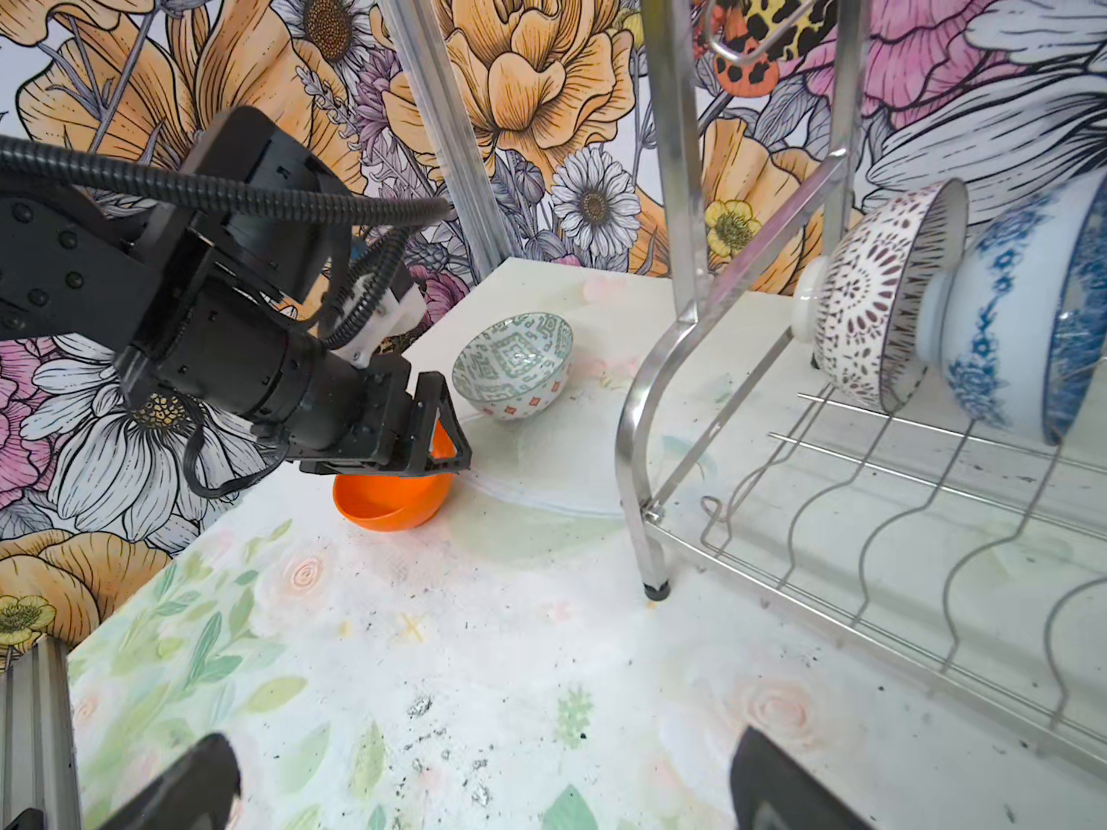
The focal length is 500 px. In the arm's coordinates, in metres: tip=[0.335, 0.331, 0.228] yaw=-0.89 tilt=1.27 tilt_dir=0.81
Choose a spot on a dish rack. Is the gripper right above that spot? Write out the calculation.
Dish rack: pixel (639, 434)
Where the gripper would land: below the image
Gap right in the image ≈ 0.052 m
Gap up in the image ≈ 0.157 m
Image right, in the arm's axes = (cos(yaw), sin(yaw)) = (cos(-0.89), sin(-0.89)) = (0.629, -0.777)
Image up, in the arm's axes = (-sin(yaw), cos(yaw)) = (0.777, 0.629)
Move = gap right × image right + gap up × image up = 0.052 × (0.629, -0.777) + 0.157 × (0.777, 0.629) = (0.155, 0.058) m
New position = tip + move = (0.335, 0.331) + (0.155, 0.058) = (0.490, 0.389) m
Length of the move = √(0.155² + 0.058²) = 0.165 m
Lined up (within 0.02 m)? 0.165 ≥ 0.02, so no
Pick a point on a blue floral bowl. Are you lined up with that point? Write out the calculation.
Blue floral bowl: pixel (1033, 310)
Where the gripper would land: below the image
Gap right in the image ≈ 0.214 m
Gap up in the image ≈ 0.160 m
Image right, in the arm's axes = (cos(yaw), sin(yaw)) = (cos(-0.89), sin(-0.89)) = (0.629, -0.777)
Image up, in the arm's axes = (-sin(yaw), cos(yaw)) = (0.777, 0.629)
Move = gap right × image right + gap up × image up = 0.214 × (0.629, -0.777) + 0.160 × (0.777, 0.629) = (0.259, -0.066) m
New position = tip + move = (0.335, 0.331) + (0.259, -0.066) = (0.594, 0.265) m
Length of the move = √(0.259² + (-0.066)²) = 0.267 m
Lined up (within 0.02 m)? 0.267 ≥ 0.02, so no
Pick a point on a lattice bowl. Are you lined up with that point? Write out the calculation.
Lattice bowl: pixel (880, 300)
Where the gripper would land: below the image
Gap right in the image ≈ 0.178 m
Gap up in the image ≈ 0.197 m
Image right, in the arm's axes = (cos(yaw), sin(yaw)) = (cos(-0.89), sin(-0.89)) = (0.629, -0.777)
Image up, in the arm's axes = (-sin(yaw), cos(yaw)) = (0.777, 0.629)
Move = gap right × image right + gap up × image up = 0.178 × (0.629, -0.777) + 0.197 × (0.777, 0.629) = (0.265, -0.014) m
New position = tip + move = (0.335, 0.331) + (0.265, -0.014) = (0.600, 0.317) m
Length of the move = √(0.265² + (-0.014)²) = 0.265 m
Lined up (within 0.02 m)? 0.265 ≥ 0.02, so no
